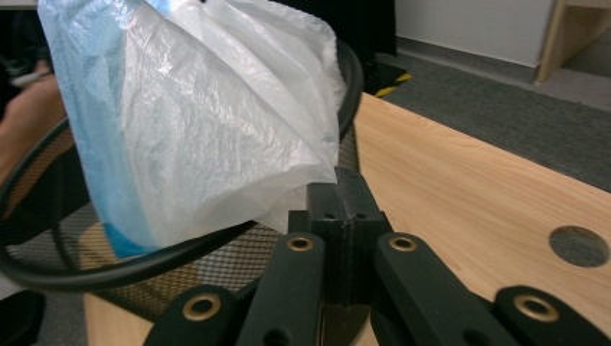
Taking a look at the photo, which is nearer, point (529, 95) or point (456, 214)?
point (456, 214)

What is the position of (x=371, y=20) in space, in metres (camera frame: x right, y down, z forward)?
(0.320, -0.735, 1.509)

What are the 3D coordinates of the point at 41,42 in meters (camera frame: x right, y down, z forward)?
(-0.258, -0.128, 0.305)

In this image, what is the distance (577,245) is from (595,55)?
1542mm

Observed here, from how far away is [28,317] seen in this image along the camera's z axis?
43.8 cm

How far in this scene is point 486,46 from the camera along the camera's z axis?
1451 millimetres

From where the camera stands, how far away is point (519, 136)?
3.877 feet

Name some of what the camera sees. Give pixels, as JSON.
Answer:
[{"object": "white film", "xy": [216, 123]}]

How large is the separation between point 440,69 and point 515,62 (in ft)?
1.106

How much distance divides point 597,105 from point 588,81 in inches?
6.41

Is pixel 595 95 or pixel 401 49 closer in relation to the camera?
pixel 595 95

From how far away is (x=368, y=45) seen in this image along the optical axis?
1579 mm

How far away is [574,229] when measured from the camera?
34.2cm

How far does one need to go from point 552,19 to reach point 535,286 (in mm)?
1322

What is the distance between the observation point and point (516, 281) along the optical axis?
320 mm

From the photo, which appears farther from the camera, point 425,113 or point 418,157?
point 425,113

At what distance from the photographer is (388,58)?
184.7 centimetres

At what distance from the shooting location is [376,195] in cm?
44.7
